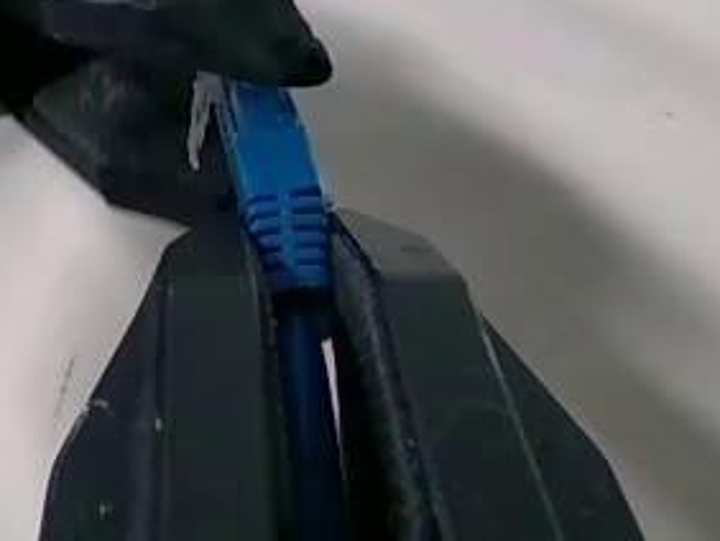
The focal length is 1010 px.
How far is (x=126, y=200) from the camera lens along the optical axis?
150 millimetres

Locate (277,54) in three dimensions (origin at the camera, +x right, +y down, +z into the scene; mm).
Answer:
(-9, -22, 103)

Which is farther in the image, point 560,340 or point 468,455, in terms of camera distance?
point 560,340

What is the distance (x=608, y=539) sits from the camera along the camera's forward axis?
0.07m

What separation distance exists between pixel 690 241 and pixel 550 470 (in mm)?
100

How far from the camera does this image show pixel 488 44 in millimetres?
201

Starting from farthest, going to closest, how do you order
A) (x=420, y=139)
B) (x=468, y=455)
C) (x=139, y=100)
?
(x=420, y=139) > (x=139, y=100) > (x=468, y=455)

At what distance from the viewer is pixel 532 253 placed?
0.17m

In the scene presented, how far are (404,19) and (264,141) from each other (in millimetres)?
125

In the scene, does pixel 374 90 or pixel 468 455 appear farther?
pixel 374 90

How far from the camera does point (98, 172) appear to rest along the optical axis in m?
0.15

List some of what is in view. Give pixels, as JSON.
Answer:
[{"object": "blue cable", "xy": [279, 210]}]

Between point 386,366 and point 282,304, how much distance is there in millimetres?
18

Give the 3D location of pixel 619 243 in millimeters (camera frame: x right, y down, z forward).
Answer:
(40, -5, 166)

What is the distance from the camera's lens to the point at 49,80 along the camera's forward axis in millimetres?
161

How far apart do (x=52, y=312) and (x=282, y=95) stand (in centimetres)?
14.9

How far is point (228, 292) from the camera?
3.01 inches

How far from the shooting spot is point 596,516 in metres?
0.07
